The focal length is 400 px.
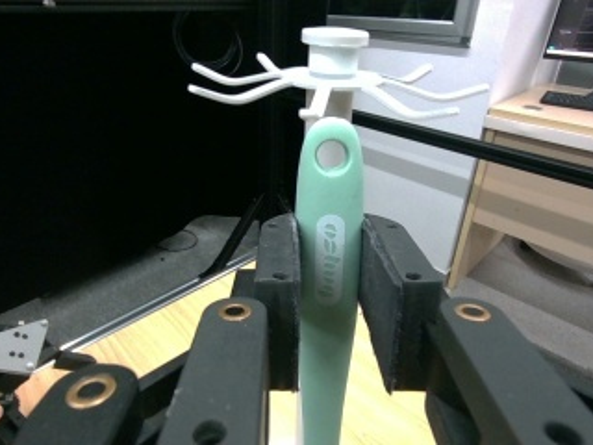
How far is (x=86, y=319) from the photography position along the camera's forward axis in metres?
1.454

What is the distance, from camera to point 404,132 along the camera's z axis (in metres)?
1.206

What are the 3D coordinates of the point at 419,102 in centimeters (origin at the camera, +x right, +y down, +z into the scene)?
(45.1, -43.7, 147.3)

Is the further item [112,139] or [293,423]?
[112,139]

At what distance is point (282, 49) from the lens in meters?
1.385

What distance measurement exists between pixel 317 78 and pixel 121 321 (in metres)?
1.515

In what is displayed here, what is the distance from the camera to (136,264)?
1759mm

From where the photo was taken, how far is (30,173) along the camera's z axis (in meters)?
1.245

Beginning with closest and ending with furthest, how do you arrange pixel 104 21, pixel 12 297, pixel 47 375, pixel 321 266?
pixel 321 266, pixel 47 375, pixel 104 21, pixel 12 297

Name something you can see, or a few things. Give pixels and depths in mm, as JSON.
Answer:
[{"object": "mint-green spatula", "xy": [328, 269], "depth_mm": 107}]

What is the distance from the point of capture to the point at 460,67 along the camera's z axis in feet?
4.377

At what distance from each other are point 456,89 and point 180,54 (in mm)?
977

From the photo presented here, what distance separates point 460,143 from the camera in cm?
109.5

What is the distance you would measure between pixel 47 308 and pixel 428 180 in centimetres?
151.8

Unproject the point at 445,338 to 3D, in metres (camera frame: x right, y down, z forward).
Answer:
(0.024, 0.019, 0.066)

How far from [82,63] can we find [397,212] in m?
1.263

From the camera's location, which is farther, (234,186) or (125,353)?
(234,186)

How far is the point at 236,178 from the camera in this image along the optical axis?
6.386 ft
